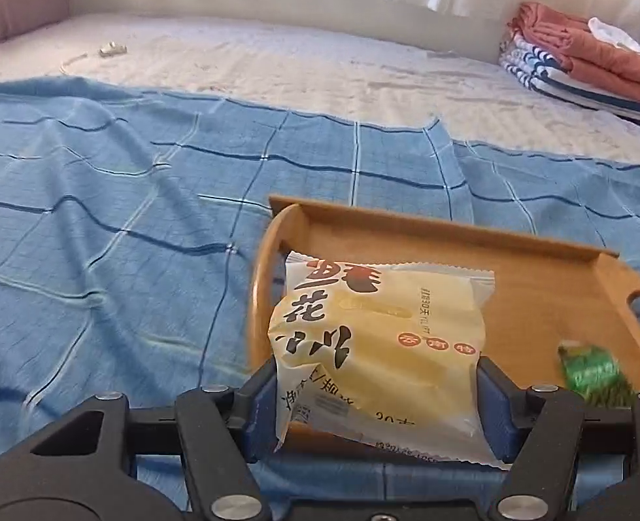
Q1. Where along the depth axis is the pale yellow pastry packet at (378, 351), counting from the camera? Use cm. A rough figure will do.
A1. around 14 centimeters

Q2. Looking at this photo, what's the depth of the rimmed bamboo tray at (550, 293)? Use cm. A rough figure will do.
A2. around 41 centimeters

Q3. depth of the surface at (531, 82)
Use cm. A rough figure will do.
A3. around 124 centimeters

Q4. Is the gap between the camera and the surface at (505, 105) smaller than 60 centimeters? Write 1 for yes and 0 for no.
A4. 0

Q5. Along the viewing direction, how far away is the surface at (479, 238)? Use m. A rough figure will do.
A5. around 0.46 meters

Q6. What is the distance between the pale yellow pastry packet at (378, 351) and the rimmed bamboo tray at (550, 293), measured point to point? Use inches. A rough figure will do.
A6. around 13 inches

